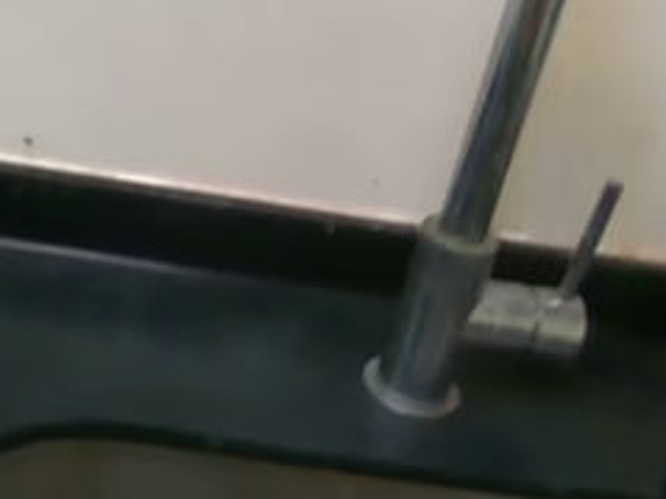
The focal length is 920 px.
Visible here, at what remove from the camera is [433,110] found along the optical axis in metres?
0.522

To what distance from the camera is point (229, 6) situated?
0.480 m

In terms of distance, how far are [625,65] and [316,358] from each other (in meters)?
0.238

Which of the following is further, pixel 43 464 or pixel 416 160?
pixel 416 160

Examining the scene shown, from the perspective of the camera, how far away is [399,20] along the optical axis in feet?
1.620

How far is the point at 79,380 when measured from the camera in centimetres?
43.6

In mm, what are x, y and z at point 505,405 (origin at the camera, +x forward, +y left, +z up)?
(500, -88, -80)

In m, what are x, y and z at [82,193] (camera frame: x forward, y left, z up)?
(0.512, 0.144, 0.032)

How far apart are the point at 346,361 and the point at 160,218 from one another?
13.4 cm

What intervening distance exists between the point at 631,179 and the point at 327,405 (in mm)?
237

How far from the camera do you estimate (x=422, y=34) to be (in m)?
0.499

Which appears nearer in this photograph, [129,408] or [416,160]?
[129,408]

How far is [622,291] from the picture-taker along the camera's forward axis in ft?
1.909

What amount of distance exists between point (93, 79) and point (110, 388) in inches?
6.81

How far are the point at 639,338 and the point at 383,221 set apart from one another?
0.582 feet

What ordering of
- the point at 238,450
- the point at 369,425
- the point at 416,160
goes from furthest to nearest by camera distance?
the point at 416,160 > the point at 369,425 > the point at 238,450

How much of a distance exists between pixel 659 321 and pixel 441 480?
219mm

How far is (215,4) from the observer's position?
478 mm

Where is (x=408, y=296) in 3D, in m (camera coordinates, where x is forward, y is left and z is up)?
(0.460, -0.035, -0.022)

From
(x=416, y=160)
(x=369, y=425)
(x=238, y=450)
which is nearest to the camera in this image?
(x=238, y=450)

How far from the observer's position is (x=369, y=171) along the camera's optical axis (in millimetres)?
538

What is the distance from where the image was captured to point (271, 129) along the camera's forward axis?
518mm

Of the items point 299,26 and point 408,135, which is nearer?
point 299,26
